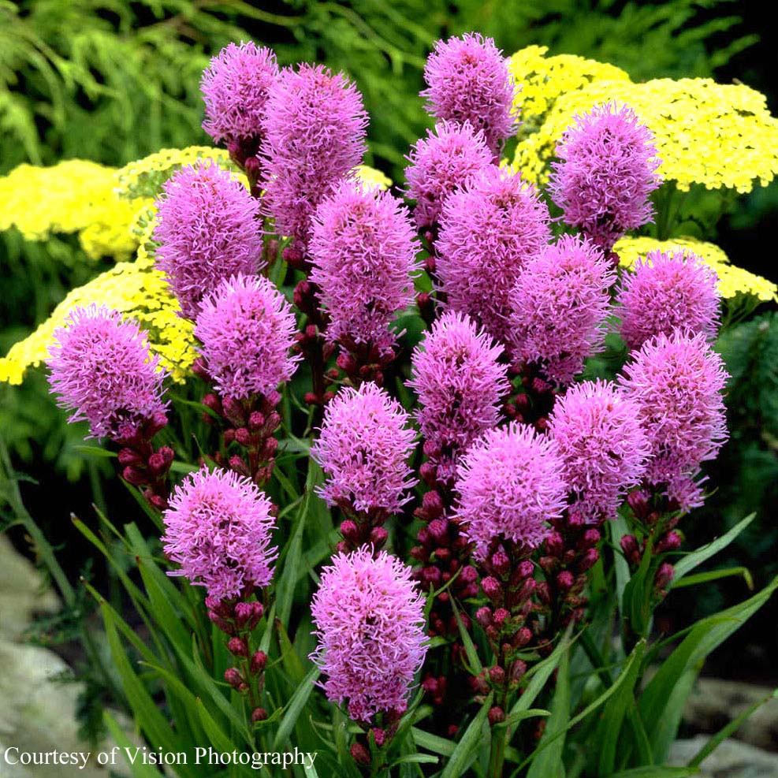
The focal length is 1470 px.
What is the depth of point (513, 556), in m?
0.63
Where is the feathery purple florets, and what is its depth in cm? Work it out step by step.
Position in the image: (309, 143)
Endpoints: (287, 234), (325, 67)
Apparent size = √((325 - 287)² + (234 - 67)²) = 171 px
Actual size ≈ 8.0 cm
Distance from the camera = focal length × actual size / apparent size = 1470 × 8.0 / 171 = 68.8 cm
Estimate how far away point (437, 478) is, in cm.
66.8
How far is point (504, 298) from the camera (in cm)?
67.3
